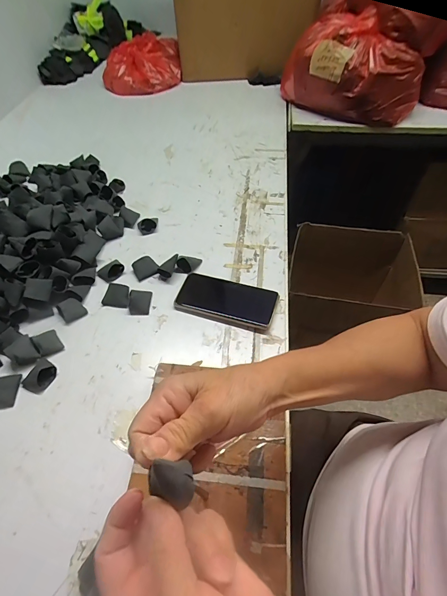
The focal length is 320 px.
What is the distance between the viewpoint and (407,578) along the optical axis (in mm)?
234

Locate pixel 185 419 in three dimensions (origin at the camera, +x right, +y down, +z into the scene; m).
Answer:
(-0.025, 0.079, 0.208)

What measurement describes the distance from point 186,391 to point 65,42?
4.965 feet

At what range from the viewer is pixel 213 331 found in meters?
0.502

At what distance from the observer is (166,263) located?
57.7cm

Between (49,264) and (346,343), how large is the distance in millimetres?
482

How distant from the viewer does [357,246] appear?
1101 mm

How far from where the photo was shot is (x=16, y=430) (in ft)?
1.376

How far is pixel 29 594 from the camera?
320 millimetres

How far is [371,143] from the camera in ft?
2.923

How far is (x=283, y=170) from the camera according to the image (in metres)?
0.767

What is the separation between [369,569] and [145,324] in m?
0.394

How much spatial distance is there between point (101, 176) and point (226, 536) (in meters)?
0.754

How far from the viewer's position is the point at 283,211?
0.674 metres

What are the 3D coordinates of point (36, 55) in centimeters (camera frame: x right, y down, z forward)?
(-65.4, -84.8, 111.6)

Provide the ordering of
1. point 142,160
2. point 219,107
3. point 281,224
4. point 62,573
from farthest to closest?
point 219,107
point 142,160
point 281,224
point 62,573

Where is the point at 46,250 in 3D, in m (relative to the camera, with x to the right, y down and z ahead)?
(-0.298, -0.080, 0.537)

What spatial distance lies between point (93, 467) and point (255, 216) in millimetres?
514

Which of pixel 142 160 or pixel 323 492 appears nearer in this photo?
pixel 323 492

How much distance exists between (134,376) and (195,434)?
0.279 metres

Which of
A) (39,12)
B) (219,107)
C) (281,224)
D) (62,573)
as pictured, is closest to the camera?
(62,573)

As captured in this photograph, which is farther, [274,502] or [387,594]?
[274,502]

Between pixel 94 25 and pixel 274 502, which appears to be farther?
pixel 94 25
